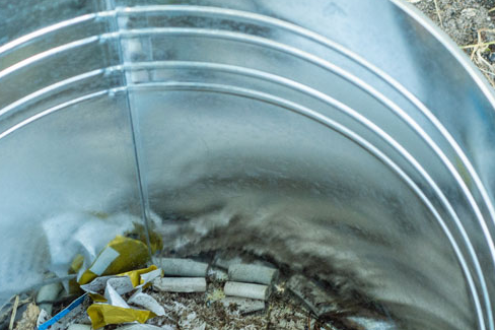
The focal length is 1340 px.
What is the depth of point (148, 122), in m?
0.675
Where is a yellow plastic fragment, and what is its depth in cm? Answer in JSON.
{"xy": [117, 258], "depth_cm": 75.1}
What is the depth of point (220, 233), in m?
0.747
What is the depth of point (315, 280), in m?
0.755
